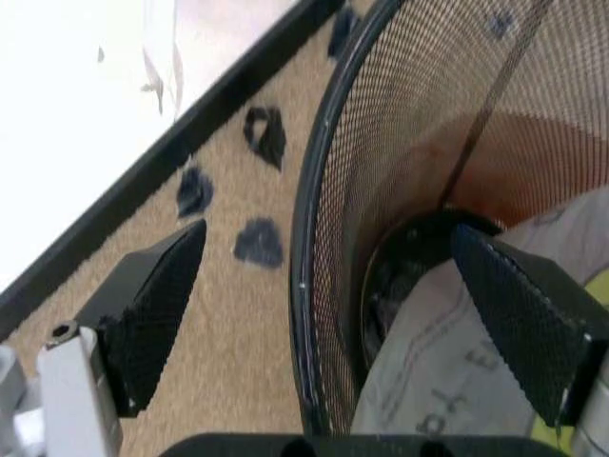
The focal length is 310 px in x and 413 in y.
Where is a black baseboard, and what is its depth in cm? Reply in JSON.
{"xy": [254, 69], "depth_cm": 39.5}
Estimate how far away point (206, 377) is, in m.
0.369
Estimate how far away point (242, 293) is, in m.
0.383
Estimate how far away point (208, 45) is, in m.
0.340
